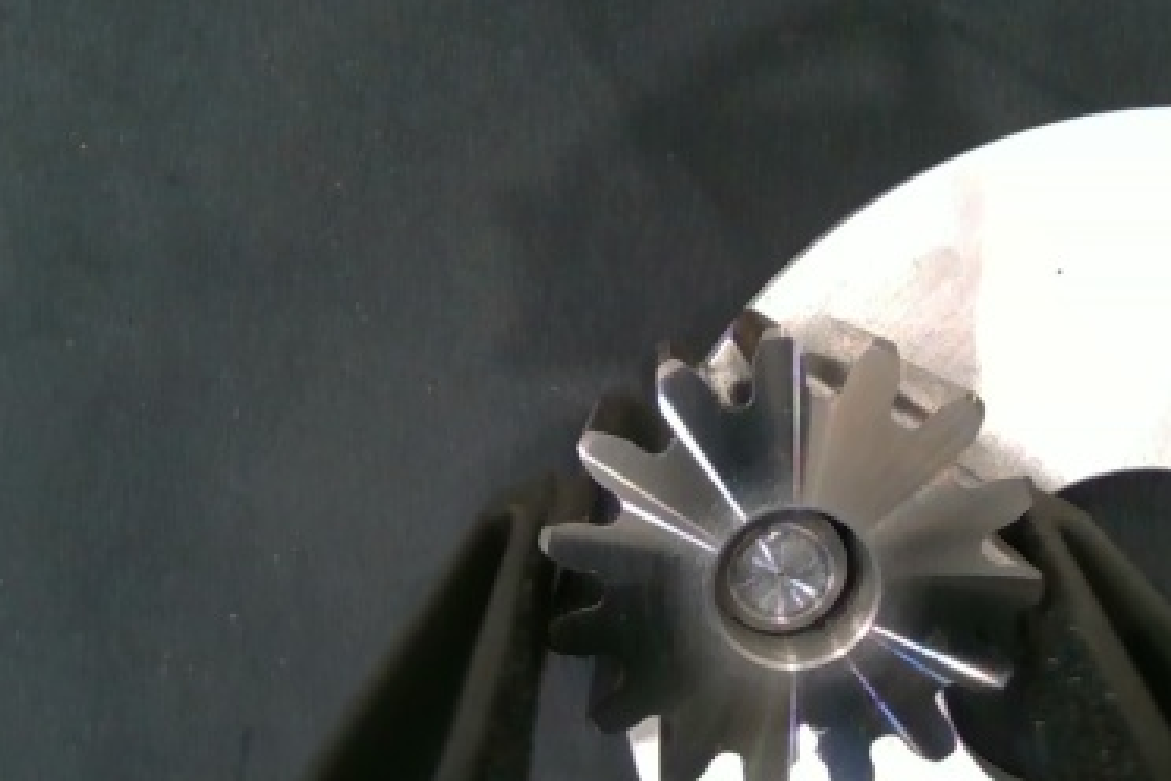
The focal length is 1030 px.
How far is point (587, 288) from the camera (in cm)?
13.3
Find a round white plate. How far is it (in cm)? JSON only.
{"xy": [1166, 322], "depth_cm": 12.9}
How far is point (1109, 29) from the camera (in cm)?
12.6
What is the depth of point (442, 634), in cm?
9.2
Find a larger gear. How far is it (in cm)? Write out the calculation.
Location: (788, 574)
Edges: (601, 588), (1002, 544)
Span in the image = sqrt((1002 - 601)^2 + (588 - 544)^2) = 403 px
Real span: about 4.2 cm
Depth = focal length * real span / span in the image = 1030 * 4.2 / 403 = 10.7 cm
